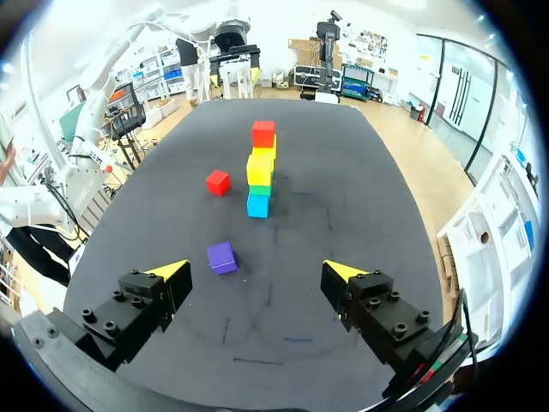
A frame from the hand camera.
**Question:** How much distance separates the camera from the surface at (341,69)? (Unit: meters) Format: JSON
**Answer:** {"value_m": 2.661}

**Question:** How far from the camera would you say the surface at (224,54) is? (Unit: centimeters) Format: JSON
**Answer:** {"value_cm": 35.5}

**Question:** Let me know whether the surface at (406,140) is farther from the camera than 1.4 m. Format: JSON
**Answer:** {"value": true}

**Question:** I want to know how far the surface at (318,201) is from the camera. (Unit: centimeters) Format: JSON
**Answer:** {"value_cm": 29.7}

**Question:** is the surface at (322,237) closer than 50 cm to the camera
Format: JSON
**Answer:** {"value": true}

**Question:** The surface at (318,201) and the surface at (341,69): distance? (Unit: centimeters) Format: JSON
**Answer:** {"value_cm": 380.3}

